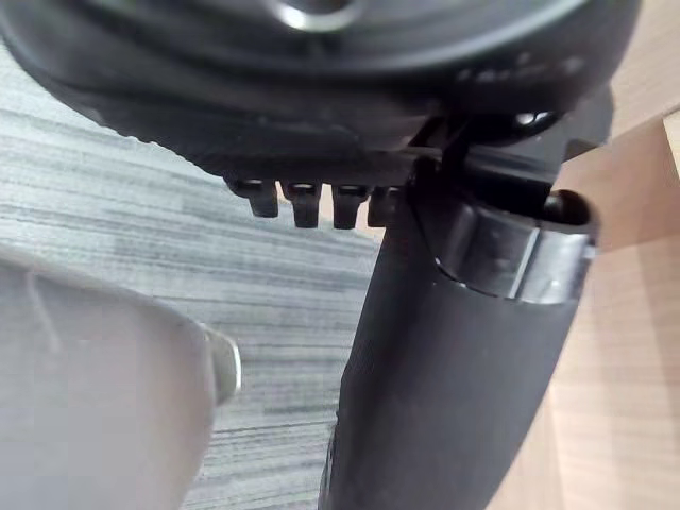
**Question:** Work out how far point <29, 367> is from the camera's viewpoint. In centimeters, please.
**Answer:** The depth is 7.7 centimeters.

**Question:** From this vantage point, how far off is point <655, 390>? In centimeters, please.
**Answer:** Close to 51.3 centimeters.

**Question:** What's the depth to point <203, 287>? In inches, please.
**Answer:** Roughly 19.0 inches.

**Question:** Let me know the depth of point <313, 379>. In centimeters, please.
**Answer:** It's roughly 51.8 centimeters from the lens.

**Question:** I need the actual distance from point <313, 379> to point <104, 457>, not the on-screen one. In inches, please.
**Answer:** Around 18.5 inches.

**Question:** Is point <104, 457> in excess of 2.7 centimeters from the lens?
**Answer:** yes

